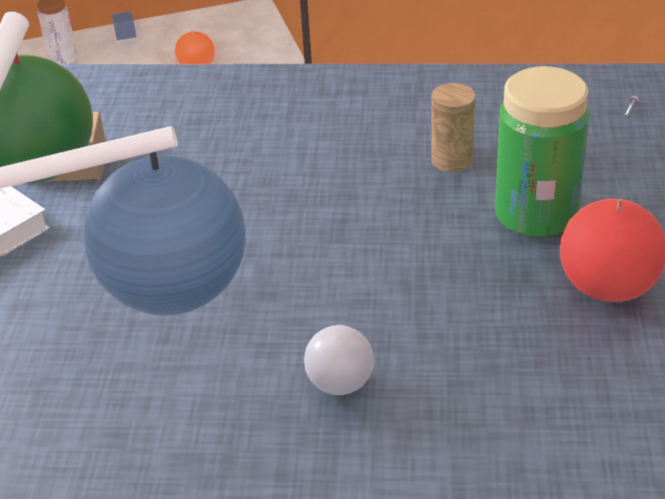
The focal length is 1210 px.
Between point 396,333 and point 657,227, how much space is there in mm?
183

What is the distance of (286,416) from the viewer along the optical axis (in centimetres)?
74.5

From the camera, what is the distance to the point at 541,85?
0.81 m

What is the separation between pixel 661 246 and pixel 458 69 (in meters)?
0.32

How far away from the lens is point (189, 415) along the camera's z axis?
2.459ft

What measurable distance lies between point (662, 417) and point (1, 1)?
2.39m

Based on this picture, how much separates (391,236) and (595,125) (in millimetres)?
213

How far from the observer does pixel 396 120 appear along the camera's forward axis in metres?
0.99

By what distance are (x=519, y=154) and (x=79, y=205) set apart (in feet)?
1.09

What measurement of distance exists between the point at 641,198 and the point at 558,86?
13.3cm

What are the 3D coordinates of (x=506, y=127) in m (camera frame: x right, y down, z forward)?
(0.117, -0.083, 0.817)

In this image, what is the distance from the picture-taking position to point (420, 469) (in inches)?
27.85

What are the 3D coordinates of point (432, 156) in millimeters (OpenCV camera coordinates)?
(77, -71, 933)

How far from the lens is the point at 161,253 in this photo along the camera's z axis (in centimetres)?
40.6

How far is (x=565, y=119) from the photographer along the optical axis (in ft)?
2.61

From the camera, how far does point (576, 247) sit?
781mm

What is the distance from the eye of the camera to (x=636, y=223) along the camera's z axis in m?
0.77

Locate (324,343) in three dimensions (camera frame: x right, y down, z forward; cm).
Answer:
(-0.5, 5.6, 73.4)
